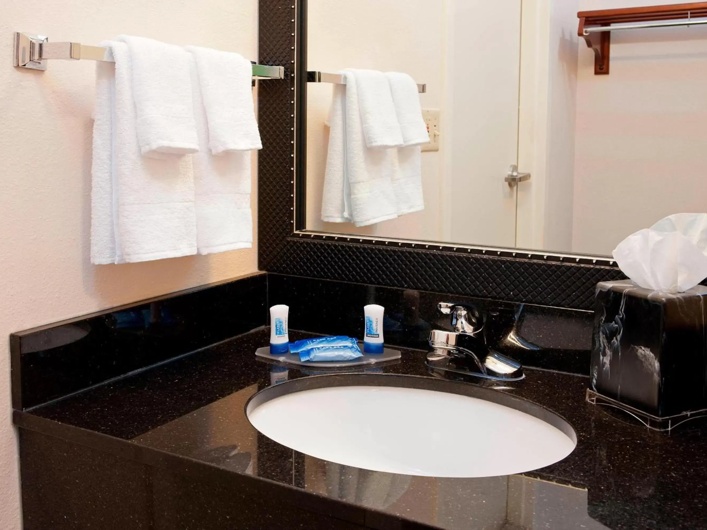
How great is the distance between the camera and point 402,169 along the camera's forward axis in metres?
1.42

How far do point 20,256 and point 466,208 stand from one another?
2.44 ft

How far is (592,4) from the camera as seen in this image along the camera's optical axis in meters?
1.22

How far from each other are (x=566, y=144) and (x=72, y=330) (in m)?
0.85

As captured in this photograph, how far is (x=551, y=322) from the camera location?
4.16 feet

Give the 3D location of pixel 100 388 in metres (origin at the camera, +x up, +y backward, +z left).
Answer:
(-0.20, -1.18, 0.40)

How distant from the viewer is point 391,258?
4.63ft

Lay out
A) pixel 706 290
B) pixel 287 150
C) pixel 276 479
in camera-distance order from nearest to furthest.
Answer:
pixel 276 479 → pixel 706 290 → pixel 287 150

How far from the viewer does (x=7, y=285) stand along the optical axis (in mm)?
1033

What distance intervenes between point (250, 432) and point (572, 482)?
0.42m

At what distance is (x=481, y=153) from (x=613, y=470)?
629 mm

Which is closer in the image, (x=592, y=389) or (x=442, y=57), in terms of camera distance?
(x=592, y=389)

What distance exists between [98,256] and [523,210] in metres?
0.71

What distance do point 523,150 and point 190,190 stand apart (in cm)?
57

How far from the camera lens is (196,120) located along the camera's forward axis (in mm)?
1190

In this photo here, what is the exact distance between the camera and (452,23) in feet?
4.42

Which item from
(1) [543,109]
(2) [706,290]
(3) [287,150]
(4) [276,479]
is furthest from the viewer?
(3) [287,150]

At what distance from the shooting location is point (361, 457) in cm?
119

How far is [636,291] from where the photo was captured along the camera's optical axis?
3.38 ft

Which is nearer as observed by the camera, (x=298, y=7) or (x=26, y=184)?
(x=26, y=184)

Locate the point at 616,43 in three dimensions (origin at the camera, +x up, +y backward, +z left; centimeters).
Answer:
(36, -121, -42)

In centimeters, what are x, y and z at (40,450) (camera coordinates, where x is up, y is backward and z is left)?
(-27, -106, 45)

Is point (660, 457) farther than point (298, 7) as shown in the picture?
No
